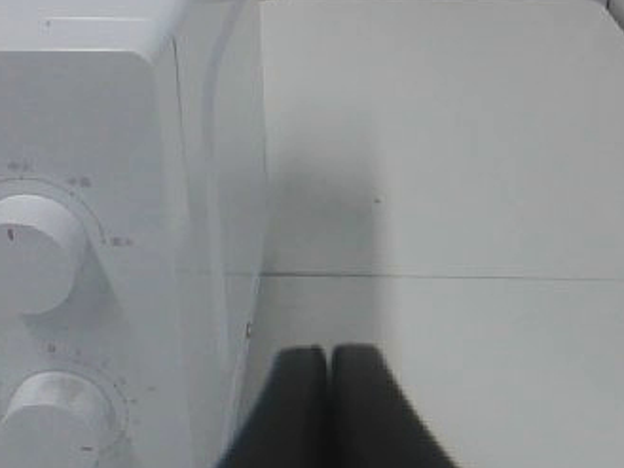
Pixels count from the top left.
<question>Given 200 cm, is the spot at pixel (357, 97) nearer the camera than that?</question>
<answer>yes</answer>
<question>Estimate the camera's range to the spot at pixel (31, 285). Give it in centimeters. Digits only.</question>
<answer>31.1</answer>
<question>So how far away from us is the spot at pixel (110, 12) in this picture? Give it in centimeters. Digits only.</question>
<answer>31.1</answer>
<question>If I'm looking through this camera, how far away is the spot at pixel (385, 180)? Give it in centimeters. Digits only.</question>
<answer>70.1</answer>
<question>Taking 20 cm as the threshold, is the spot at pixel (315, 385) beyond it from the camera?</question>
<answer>no</answer>
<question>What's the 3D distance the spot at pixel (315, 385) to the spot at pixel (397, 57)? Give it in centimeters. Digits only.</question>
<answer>82.1</answer>
